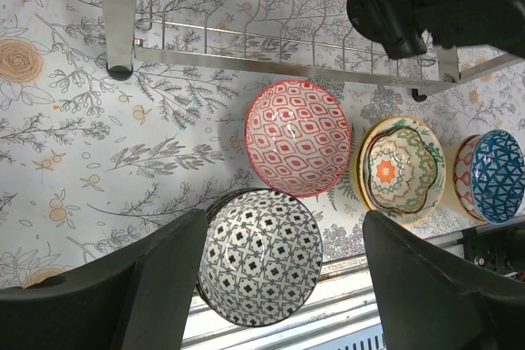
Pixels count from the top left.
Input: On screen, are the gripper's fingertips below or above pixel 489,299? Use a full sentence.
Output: In the image, the gripper's fingertips are above pixel 489,299.
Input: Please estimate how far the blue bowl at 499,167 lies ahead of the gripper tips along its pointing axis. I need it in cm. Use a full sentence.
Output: For the fingertips to be even with the blue bowl at 499,167, the arm must advance 22.4 cm.
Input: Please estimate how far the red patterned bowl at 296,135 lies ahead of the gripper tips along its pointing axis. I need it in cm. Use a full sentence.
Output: For the fingertips to be even with the red patterned bowl at 296,135, the arm must advance 20.5 cm.
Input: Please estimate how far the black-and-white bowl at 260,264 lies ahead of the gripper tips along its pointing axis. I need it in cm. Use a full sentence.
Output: For the fingertips to be even with the black-and-white bowl at 260,264, the arm must advance 6.9 cm.
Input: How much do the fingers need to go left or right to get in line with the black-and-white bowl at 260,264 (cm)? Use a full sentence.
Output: The arm's lateral step to align the jaws with the black-and-white bowl at 260,264 is 2.6 cm to the left.
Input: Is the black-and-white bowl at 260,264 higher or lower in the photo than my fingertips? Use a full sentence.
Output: In the photo, the black-and-white bowl at 260,264 appears lower than the fingertips.
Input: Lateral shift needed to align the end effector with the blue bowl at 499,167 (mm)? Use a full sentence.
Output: The horizontal offset in the image from the tool tip to the blue bowl at 499,167 is 282 mm to the right.
